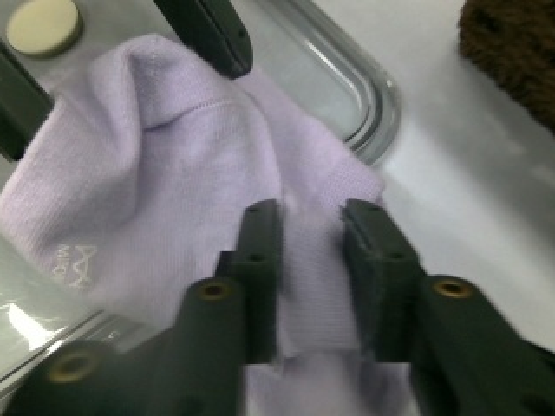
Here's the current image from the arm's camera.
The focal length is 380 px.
(1) What's the length of the vector from the small pale disc at pixel (x=42, y=25) to the point at (x=141, y=30)?
Solution: 4.8 centimeters
(2) the small pale disc at pixel (x=42, y=25) further than 10 centimeters from cam
Answer yes or no.
Solution: Yes
(3) For this image, is the point at (x=457, y=123) less than 31 centimeters away from the camera? Answer yes or no.
Solution: Yes
(4) Camera-to-point at (x=288, y=153) range?
Solution: 10.6 centimeters
(5) Which is the far one, the point at (x=141, y=30) or the point at (x=120, y=309)?
Solution: The point at (x=141, y=30)
(6) How far does the camera sit from the point at (x=271, y=70)?
Solution: 15.7 centimeters
(7) please estimate depth for the point at (x=217, y=104)
Solution: 9.4 centimeters
